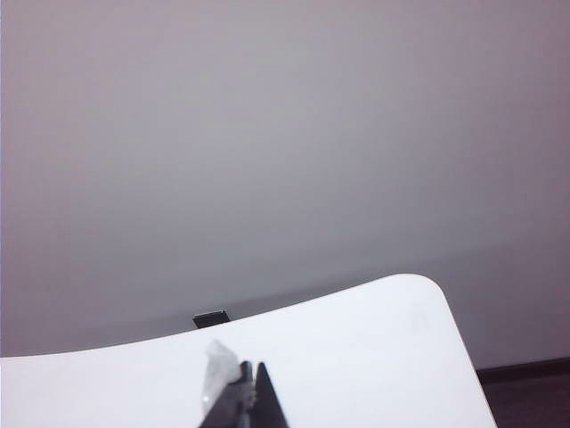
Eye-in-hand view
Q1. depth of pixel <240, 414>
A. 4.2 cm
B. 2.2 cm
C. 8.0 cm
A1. C.

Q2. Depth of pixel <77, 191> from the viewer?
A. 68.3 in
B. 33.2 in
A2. B.

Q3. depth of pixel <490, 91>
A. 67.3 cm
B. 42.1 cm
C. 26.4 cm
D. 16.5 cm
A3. A.

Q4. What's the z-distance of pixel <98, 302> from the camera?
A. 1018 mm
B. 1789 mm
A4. A.

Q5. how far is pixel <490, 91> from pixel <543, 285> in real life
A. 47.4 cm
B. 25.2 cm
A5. A.

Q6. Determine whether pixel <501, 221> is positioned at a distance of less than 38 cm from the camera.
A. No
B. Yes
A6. A.

